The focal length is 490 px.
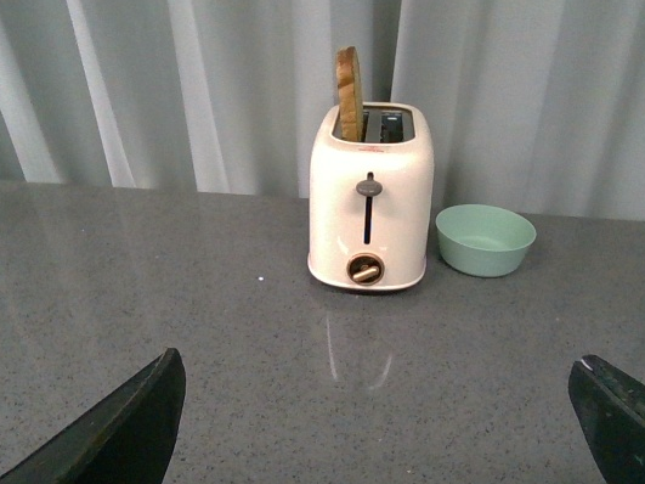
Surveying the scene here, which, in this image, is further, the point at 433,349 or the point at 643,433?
the point at 433,349

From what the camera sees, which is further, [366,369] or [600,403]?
[366,369]

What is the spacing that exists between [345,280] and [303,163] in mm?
285

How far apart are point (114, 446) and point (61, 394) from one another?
1.342 feet

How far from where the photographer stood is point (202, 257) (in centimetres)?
62.7

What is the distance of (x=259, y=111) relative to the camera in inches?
29.25

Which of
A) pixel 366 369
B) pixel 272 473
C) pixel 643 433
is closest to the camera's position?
pixel 643 433

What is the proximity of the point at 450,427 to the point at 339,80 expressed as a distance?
35.3 cm

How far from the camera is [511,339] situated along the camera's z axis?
0.475 meters

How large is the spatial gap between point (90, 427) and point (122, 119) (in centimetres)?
75.3

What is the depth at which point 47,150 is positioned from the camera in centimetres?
80.1

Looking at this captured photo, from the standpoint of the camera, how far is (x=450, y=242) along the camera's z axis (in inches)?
22.46

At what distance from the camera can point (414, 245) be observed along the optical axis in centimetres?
50.5

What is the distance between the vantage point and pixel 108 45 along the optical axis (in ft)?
2.272

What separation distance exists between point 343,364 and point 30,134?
66.6 centimetres

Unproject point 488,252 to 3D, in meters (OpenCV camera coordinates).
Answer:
(0.189, 0.012, 0.546)

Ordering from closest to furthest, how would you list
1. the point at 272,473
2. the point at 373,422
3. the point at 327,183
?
the point at 272,473 → the point at 373,422 → the point at 327,183

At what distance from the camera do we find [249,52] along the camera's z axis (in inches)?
27.42

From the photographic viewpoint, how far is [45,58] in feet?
2.435

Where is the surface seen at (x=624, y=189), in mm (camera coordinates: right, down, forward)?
(444, -78, 705)

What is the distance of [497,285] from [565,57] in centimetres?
30.8

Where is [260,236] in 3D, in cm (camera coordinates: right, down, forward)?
(-8.5, -0.7, 67.5)
